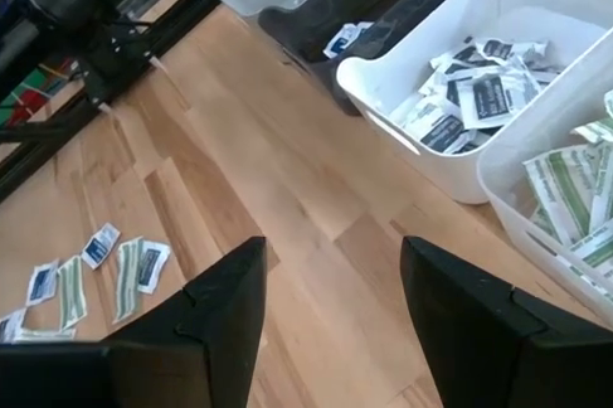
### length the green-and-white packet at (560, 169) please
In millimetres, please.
Approximately 49 millimetres

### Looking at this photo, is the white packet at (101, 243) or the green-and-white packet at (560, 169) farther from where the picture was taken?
The white packet

